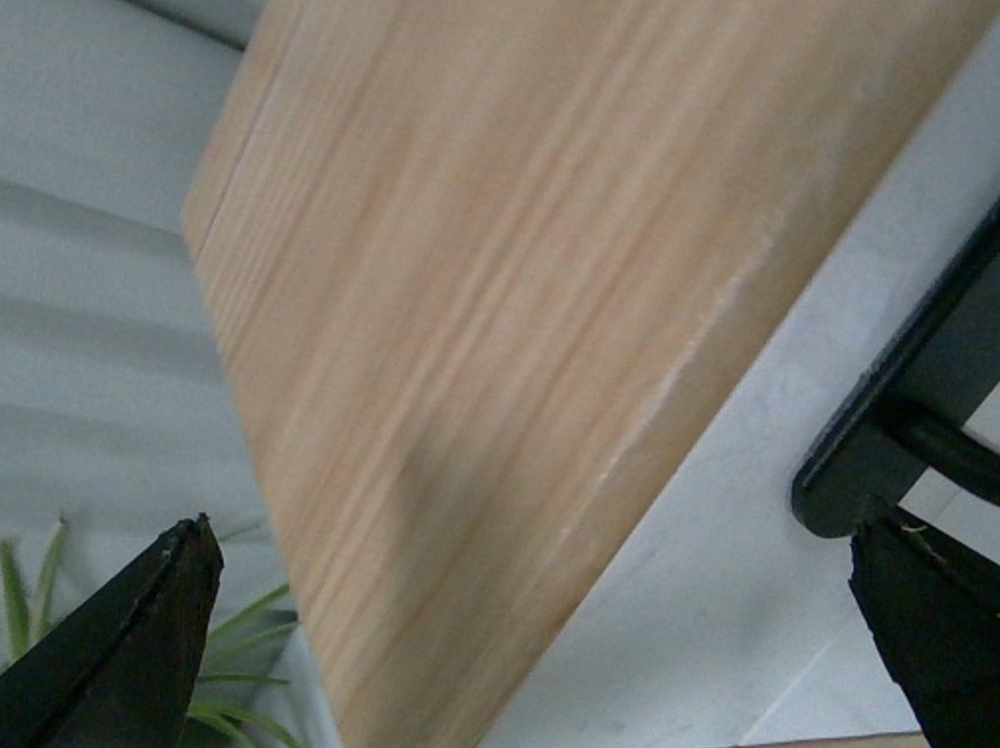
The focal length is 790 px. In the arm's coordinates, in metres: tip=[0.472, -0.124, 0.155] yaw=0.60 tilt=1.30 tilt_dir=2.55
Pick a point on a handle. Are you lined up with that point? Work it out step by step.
Handle: at (977, 349)
Where the gripper would land if it went straight down: (612, 540)
Error right in the image ~ 0.043 m
Error up in the image ~ 0.027 m
Image right, in the arm's axes = (cos(yaw), sin(yaw)) = (cos(0.60), sin(0.60)) = (0.825, 0.565)
Image up, in the arm's axes = (-sin(yaw), cos(yaw)) = (-0.565, 0.825)
Move = error right * image right + error up * image up = 0.043 * (0.825, 0.565) + 0.027 * (-0.565, 0.825) = (0.020, 0.047) m
Goal = tip + move = (0.472, -0.124) + (0.020, 0.047) = (0.492, -0.077) m
Distance to move = sqrt(0.020**2 + 0.047**2) = 0.051 m
Lined up (within 0.02 m)? 0.051 >= 0.02, so no
